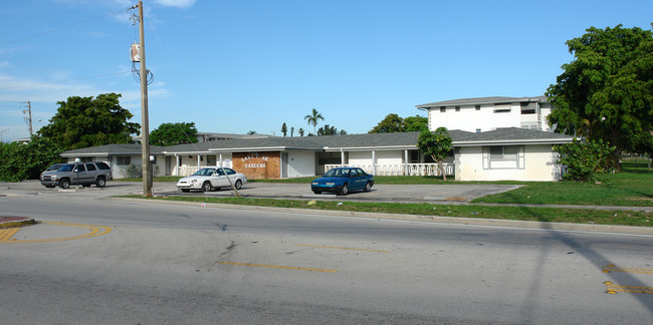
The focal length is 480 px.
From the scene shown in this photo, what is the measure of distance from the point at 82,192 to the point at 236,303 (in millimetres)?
26857

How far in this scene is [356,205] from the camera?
704 inches

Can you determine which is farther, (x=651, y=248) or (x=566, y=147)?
(x=566, y=147)

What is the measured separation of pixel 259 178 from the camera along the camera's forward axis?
4081 centimetres

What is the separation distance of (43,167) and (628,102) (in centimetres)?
5285

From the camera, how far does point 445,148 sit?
32.3m

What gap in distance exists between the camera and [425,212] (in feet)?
50.8

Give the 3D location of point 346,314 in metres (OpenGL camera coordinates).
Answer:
(0.23, -1.76, -5.51)

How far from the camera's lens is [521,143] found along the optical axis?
30500mm

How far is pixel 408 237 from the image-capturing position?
11.1 m

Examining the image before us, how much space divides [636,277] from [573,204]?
10.5 m

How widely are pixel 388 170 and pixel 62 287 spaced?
119 ft

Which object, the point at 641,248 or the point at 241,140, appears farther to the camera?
the point at 241,140

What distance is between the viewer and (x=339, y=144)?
146 ft

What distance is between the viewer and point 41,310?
18.9 ft

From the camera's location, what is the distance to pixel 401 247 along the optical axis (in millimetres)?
9773

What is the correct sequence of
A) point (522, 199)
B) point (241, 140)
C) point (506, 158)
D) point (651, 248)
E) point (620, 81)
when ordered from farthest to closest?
point (241, 140) > point (620, 81) > point (506, 158) > point (522, 199) > point (651, 248)

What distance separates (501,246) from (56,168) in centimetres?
3184

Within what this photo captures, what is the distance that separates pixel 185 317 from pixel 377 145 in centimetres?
3662

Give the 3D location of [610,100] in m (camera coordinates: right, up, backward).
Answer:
(23.42, 5.10, -39.41)

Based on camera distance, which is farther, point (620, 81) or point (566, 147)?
point (620, 81)

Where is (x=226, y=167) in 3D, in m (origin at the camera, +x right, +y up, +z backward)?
(-4.93, -0.22, -23.53)

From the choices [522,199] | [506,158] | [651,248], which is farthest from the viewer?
[506,158]
